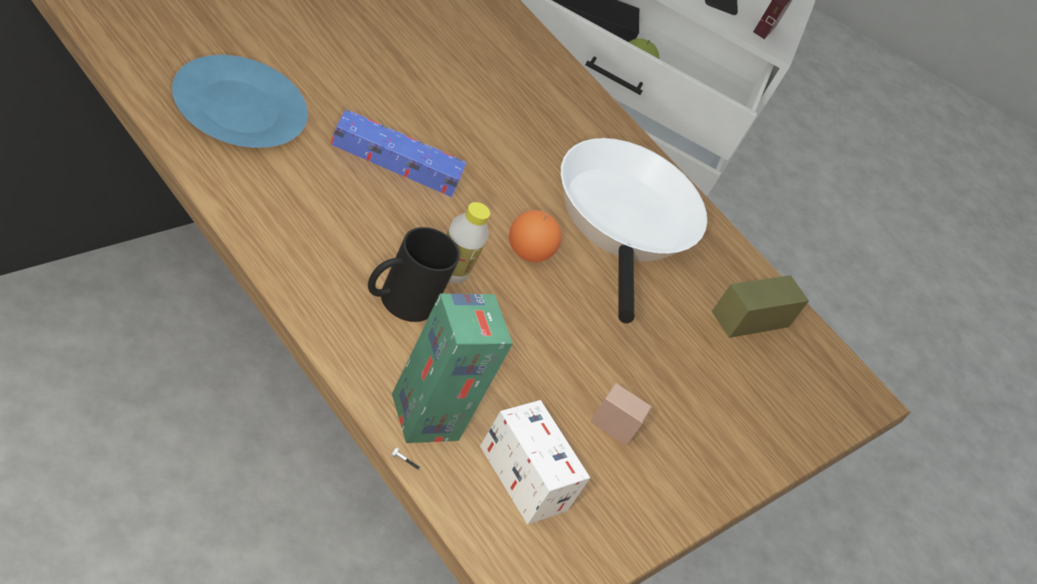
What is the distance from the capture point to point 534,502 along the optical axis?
1.59m

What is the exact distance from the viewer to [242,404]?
2691 millimetres

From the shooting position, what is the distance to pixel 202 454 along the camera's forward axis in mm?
2580

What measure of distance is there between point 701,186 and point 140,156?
1136 millimetres

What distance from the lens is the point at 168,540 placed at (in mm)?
2434

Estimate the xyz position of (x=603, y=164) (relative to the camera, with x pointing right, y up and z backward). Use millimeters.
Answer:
(132, 199, -2115)

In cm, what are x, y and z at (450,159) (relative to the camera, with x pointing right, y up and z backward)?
(-9.8, 19.0, -195.0)

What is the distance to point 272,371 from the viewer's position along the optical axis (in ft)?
9.09

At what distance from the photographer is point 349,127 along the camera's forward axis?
6.289 ft

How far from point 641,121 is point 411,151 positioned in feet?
3.90

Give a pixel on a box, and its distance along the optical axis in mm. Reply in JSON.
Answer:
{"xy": [451, 367], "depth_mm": 1528}

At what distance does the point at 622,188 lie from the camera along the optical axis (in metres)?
2.10

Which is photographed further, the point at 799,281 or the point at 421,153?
the point at 799,281

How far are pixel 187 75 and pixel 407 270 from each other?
0.47 metres

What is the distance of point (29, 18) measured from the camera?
223.9 cm

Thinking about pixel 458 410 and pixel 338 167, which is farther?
pixel 338 167

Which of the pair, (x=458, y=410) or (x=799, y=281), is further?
(x=799, y=281)

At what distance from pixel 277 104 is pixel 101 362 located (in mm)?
929
